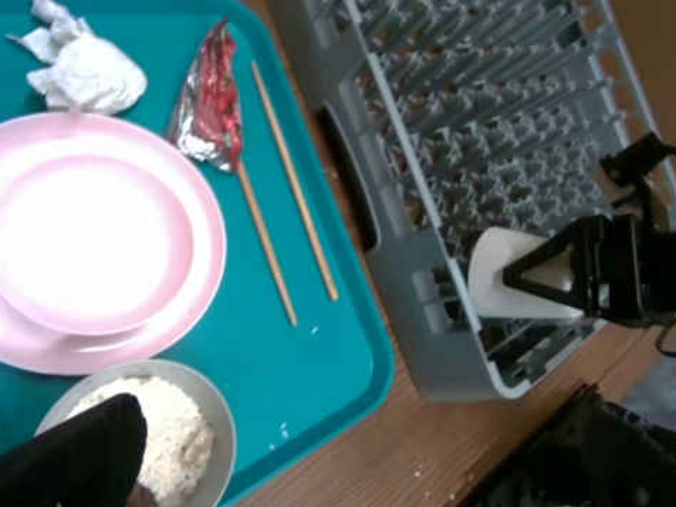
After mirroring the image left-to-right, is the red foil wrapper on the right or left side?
right
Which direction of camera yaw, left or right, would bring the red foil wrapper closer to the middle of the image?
left
